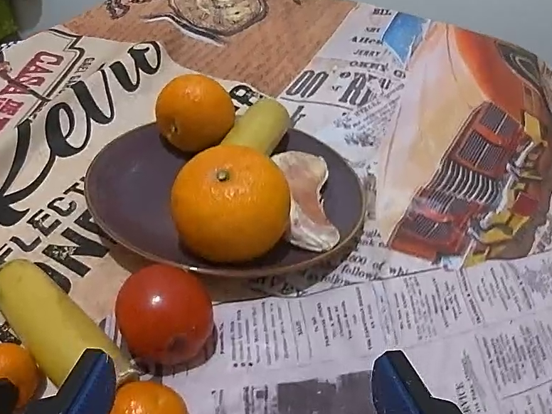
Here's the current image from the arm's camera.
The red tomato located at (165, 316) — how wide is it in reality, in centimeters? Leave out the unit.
5

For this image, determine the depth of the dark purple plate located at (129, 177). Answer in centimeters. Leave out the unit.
31

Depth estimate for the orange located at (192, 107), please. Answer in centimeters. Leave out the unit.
31

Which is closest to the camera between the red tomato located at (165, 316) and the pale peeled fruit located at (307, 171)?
red tomato

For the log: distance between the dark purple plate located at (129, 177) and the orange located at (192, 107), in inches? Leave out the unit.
3

